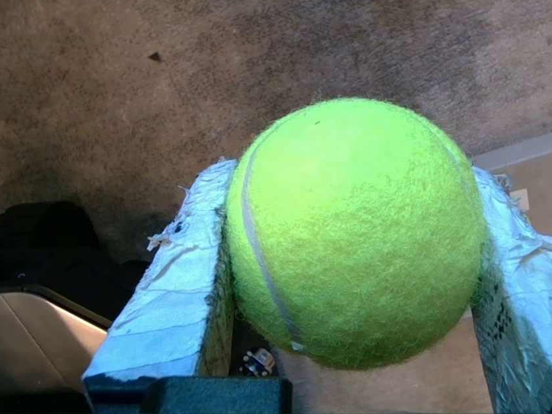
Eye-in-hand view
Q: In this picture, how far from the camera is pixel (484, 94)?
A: Depth: 48.2 cm.
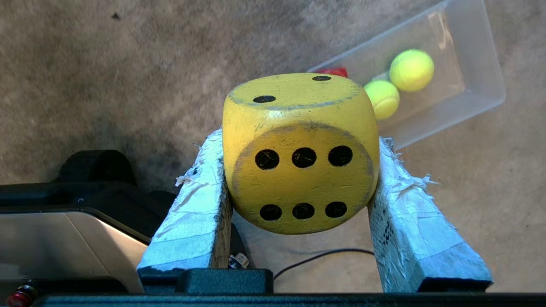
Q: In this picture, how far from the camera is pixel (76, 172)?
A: Depth: 43.3 cm.
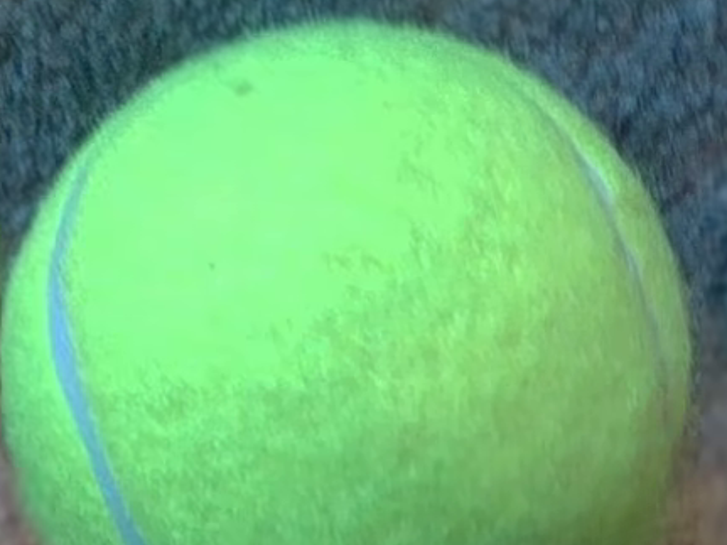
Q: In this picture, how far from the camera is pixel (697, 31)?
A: Depth: 12.5 cm.
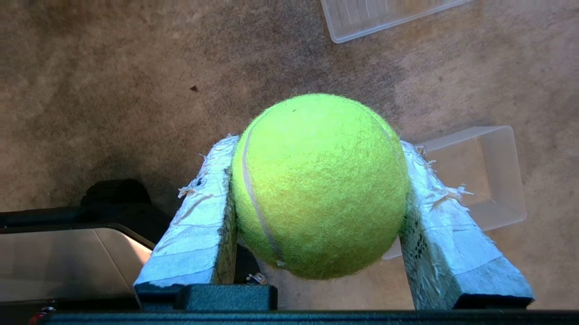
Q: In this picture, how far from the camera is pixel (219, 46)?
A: Depth: 52.6 cm.
